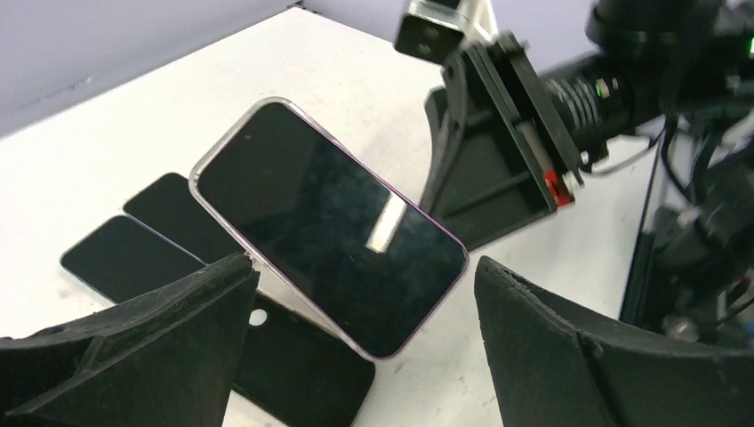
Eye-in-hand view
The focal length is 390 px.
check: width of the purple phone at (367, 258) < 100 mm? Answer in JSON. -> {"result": true}
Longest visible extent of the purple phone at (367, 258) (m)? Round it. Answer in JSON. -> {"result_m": 0.15}
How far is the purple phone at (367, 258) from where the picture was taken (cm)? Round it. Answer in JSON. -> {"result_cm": 19}
